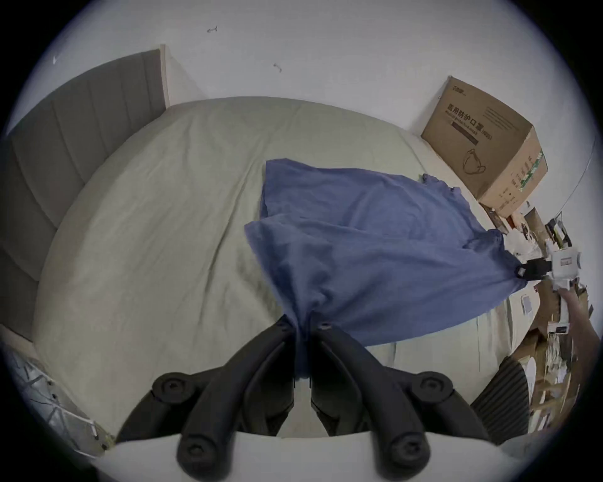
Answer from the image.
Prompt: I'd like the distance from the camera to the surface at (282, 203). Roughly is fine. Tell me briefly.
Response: 271 millimetres.

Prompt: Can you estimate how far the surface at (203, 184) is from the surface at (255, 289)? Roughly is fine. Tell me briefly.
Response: approx 215 millimetres

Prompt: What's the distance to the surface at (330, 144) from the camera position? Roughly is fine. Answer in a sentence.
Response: It's 432 millimetres away.

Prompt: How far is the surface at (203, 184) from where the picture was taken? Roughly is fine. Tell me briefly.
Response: Roughly 277 millimetres from the viewpoint.

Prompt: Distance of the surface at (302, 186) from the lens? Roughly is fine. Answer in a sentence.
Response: The surface at (302, 186) sits about 306 millimetres away.

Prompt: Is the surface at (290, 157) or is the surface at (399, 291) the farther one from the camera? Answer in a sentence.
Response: I'd go with the surface at (290, 157).

